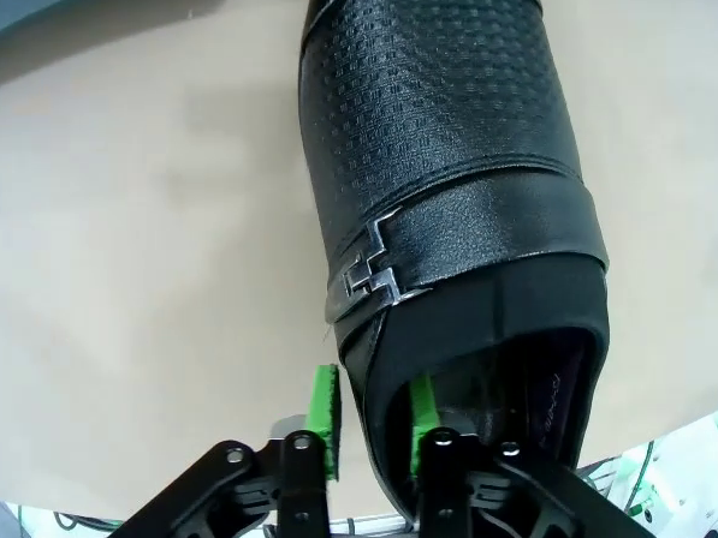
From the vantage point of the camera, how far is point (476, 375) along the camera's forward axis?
14.0cm

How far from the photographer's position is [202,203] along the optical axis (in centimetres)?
17.2

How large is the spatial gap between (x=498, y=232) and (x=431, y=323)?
0.027 meters

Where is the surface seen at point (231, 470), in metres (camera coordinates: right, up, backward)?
(-0.031, -0.049, -0.096)

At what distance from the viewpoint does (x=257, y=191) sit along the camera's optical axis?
17.3cm

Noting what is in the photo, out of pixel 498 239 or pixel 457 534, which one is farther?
pixel 498 239

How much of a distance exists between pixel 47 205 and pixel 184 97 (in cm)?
8.5

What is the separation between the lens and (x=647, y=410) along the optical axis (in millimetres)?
232

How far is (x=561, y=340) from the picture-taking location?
0.119 meters

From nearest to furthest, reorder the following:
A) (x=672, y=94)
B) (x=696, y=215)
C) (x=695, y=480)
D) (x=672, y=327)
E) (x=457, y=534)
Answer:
1. (x=457, y=534)
2. (x=672, y=94)
3. (x=696, y=215)
4. (x=672, y=327)
5. (x=695, y=480)

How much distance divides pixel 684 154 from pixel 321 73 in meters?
0.192

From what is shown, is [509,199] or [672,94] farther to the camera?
[672,94]

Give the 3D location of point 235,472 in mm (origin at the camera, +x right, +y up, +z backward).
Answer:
(-30, -49, -95)

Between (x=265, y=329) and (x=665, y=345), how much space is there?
9.10 inches

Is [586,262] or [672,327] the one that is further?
[672,327]

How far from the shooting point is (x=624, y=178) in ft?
0.595

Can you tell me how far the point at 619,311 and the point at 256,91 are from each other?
20.9 cm

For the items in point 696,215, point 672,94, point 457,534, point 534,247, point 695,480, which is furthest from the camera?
point 695,480

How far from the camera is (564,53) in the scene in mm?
161

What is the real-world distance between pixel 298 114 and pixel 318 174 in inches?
1.16

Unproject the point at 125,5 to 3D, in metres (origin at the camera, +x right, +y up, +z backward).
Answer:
(-0.099, 0.112, -0.141)

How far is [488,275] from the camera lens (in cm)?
9.7

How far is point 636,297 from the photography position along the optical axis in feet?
0.665
